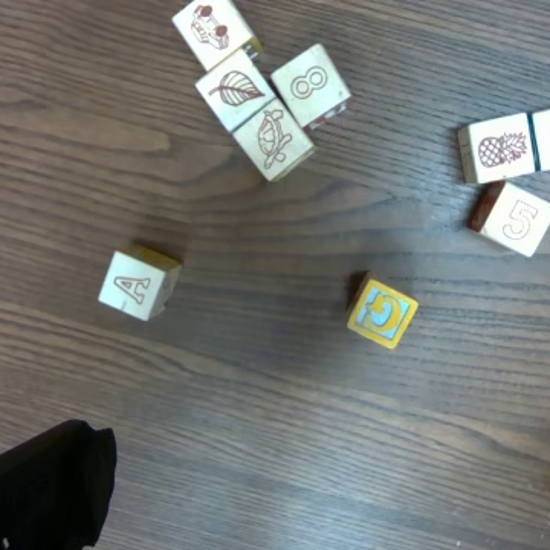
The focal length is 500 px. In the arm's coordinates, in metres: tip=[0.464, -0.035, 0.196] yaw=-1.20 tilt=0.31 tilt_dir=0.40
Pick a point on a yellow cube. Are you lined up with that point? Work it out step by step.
Yellow cube: pixel (385, 307)
Spot straight below the gripper: (342, 283)
Error right in the picture ≈ 0.024 m
Error up in the picture ≈ -0.008 m
Picture right, in the arm's axes = (cos(yaw), sin(yaw)) = (cos(-1.20), sin(-1.20)) = (0.362, -0.932)
Picture up, in the arm's axes = (-sin(yaw), cos(yaw)) = (0.932, 0.362)
Move = error right × picture right + error up × picture up = 0.024 × (0.362, -0.932) + (-0.008) × (0.932, 0.362) = (0.001, -0.025) m
Goal = tip + move = (0.464, -0.035) + (0.001, -0.025) = (0.465, -0.060) m
Distance to move = √(0.001² + (-0.025)²) = 0.025 m
Lined up (within 0.02 m)? 0.025 ≥ 0.02, so no
